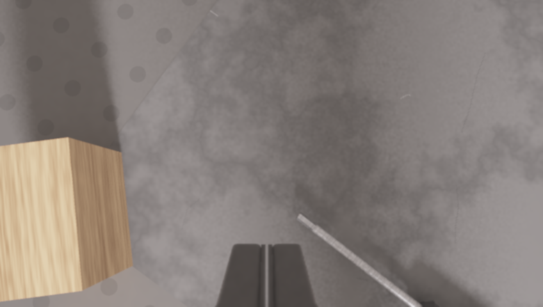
What distance lies between the block and the tips of the gripper in centimetres? roughly 8.8 cm
I'm the arm. In my wrist camera, how far is the screwdriver above or below where I'm pointing in centimetres? Approximately 4.9 cm down.
The screwdriver - right of the hand or not? Answer yes or no. Yes.
To have my jaws aim straight at the point at x=122, y=273, which way in my camera view: up or down? Down, as the camera sees it.
Determine if the end effector, advanced 4 cm along its pointing direction, would still be short of the screwdriver. Answer yes or no. Yes.
How far is the point at x=122, y=222 in front of your fingers, counting only the gripper's forward direction in centimetres? About 8.8 cm.
